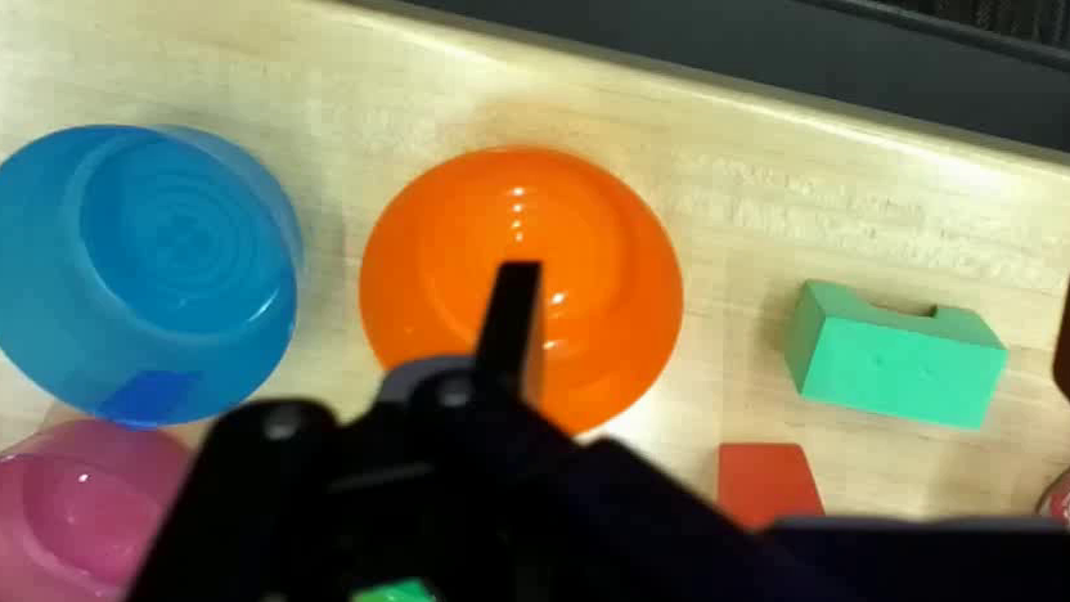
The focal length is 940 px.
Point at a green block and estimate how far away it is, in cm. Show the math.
Location: (879, 360)
Endpoints: (788, 335), (998, 376)
Size in the image = sqrt((998 - 788)**2 + (376 - 335)**2) = 214 px
Actual size ~ 8.2 cm
Depth = focal length * actual size / size in the image = 940 * 8.2 / 214 = 36.0 cm
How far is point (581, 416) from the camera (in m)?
0.391
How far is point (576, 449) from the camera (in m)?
0.096
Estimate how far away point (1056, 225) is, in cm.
38.7
